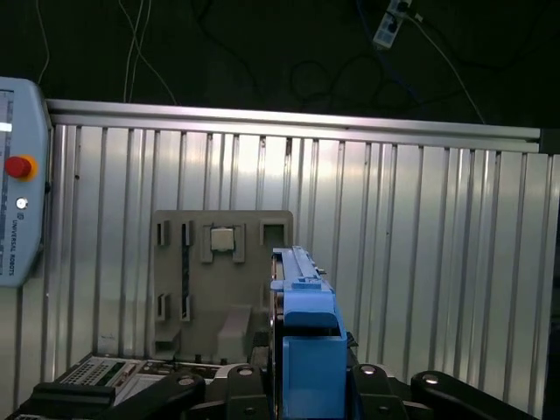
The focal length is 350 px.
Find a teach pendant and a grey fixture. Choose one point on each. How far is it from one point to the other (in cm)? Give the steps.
Teach pendant: pixel (17, 220), depth ≈ 48.6 cm
Grey fixture: pixel (220, 290), depth ≈ 51.9 cm
Gap across the image ≈ 30.0 cm
Depth gap = 51.9 − 48.6 = 3.3 cm
Distance = √(gap across the image² + depth gap²) = √(30.0² + 3.3²) = 30.2 cm
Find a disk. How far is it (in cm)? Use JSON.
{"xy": [302, 290], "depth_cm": 13.1}
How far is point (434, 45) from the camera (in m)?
1.345
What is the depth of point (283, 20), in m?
1.332
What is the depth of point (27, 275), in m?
0.499
